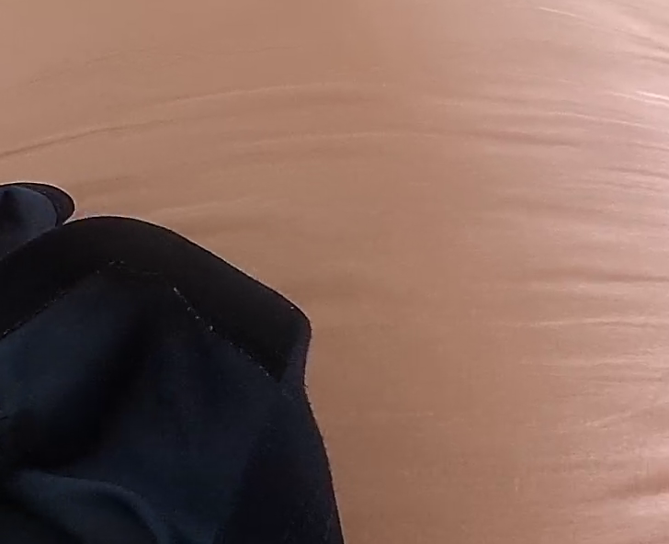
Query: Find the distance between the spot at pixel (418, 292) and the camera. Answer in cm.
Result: 20.5 cm
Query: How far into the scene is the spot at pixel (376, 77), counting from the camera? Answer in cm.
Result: 27.0 cm
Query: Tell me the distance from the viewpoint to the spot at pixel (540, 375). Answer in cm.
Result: 19.0 cm
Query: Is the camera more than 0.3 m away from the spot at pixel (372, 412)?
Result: no
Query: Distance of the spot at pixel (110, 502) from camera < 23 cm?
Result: yes
